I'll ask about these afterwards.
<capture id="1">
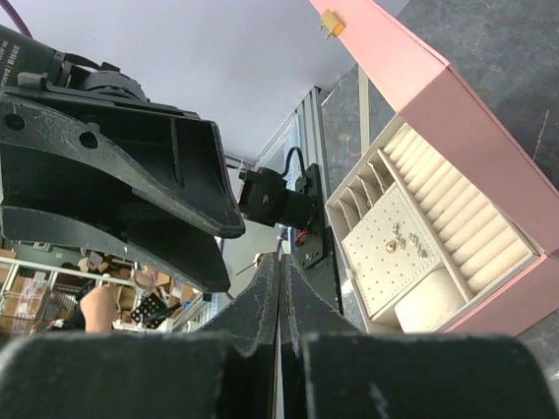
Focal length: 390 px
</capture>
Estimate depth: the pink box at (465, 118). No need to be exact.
approx. 17 centimetres
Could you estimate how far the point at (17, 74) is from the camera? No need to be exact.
approx. 23 centimetres
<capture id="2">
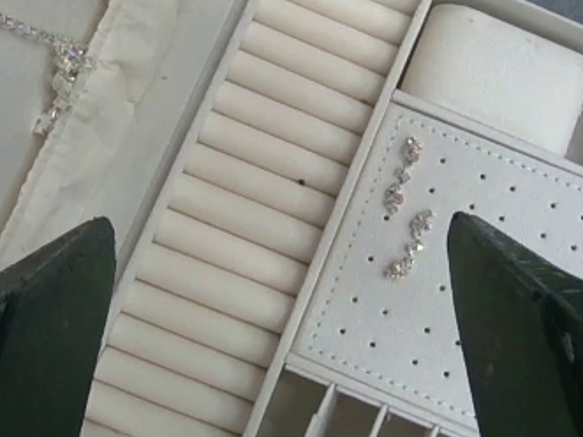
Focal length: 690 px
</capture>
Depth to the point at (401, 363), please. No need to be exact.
approx. 25 centimetres
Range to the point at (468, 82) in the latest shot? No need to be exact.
approx. 27 centimetres
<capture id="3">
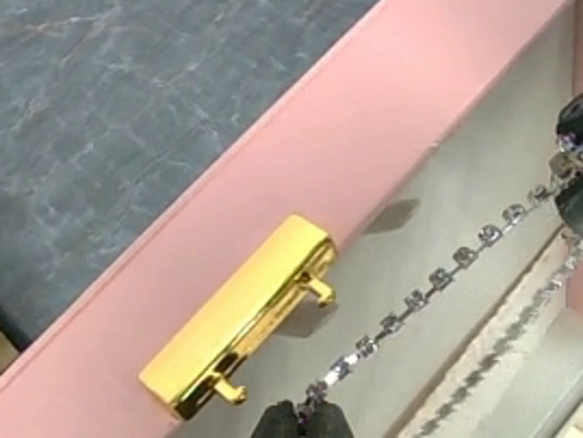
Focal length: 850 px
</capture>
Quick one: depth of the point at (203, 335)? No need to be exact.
approx. 11 centimetres
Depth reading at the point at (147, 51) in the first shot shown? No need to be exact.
approx. 76 centimetres
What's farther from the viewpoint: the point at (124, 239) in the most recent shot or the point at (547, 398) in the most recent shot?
the point at (124, 239) in the most recent shot
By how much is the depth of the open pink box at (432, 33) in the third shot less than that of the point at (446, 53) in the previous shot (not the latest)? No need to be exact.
13 centimetres
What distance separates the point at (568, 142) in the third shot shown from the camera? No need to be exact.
approx. 14 centimetres
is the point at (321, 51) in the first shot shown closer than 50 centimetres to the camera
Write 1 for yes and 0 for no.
0
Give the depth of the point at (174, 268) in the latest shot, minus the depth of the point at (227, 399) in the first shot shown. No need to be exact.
8 centimetres
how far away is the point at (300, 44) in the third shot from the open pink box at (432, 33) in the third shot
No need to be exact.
approx. 32 centimetres
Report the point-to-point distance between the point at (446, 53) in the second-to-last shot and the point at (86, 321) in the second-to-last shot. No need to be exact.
approx. 19 centimetres
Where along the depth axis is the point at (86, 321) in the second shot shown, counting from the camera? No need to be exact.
approx. 13 centimetres
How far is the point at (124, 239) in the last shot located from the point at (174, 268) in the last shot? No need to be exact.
approx. 29 centimetres
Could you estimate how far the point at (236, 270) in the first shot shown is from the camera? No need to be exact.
approx. 90 centimetres
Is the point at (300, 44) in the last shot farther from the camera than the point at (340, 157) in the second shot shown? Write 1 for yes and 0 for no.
1
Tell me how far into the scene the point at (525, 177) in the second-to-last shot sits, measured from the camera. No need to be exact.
approx. 26 centimetres
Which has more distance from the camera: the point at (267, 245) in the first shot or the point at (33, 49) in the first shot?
the point at (267, 245) in the first shot
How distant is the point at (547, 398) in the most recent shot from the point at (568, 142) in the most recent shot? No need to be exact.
approx. 17 centimetres
